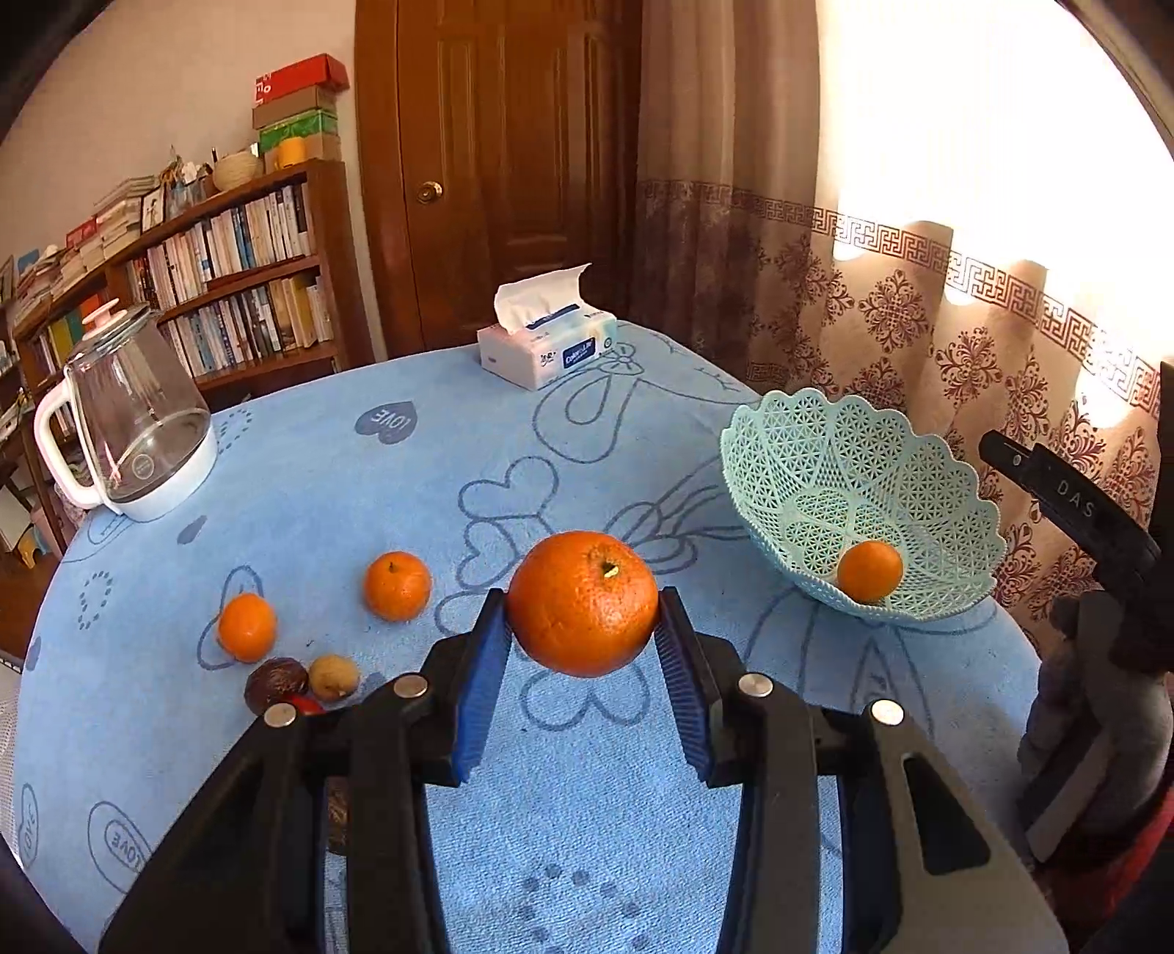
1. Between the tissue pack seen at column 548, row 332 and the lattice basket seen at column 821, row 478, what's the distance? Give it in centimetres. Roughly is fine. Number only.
29
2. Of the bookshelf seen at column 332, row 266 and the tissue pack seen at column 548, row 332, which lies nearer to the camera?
tissue pack
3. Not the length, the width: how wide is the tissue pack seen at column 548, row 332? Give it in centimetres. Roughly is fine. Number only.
13
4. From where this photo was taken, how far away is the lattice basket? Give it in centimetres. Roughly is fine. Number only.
33
